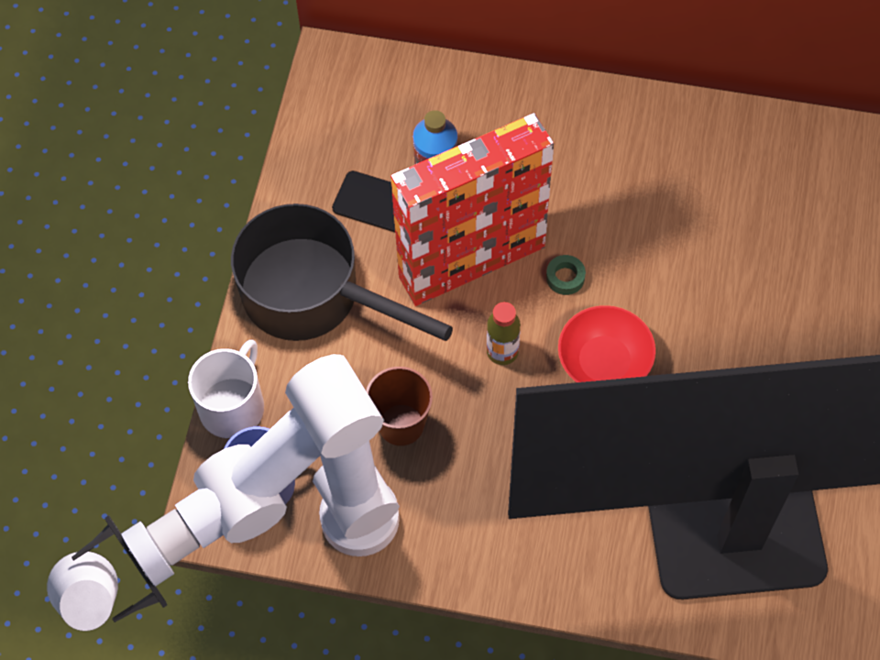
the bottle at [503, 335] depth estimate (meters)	2.23
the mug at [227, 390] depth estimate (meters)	2.30
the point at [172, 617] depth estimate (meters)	3.07
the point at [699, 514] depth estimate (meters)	2.20
